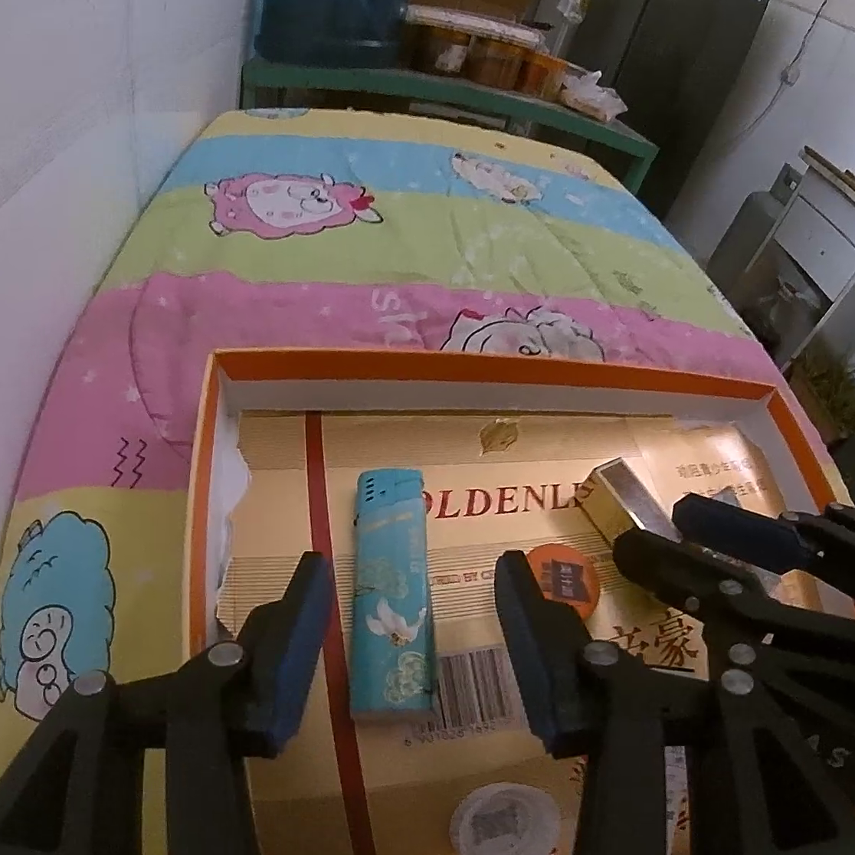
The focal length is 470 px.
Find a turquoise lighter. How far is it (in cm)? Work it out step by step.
Position in the image: (390, 597)
Edge pixels: (354, 594), (430, 594)
Size in pixels = 430 - 354 = 76 px
True size: about 2.1 cm
Distance = focal length * true size / size in pixels = 470 * 2.1 / 76 = 13.0 cm
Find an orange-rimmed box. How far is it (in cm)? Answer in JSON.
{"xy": [499, 367], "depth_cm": 17.8}
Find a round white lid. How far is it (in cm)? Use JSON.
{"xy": [503, 827], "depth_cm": 10.2}
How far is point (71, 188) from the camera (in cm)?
16.7
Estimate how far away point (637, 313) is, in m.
0.29
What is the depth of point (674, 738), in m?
0.06
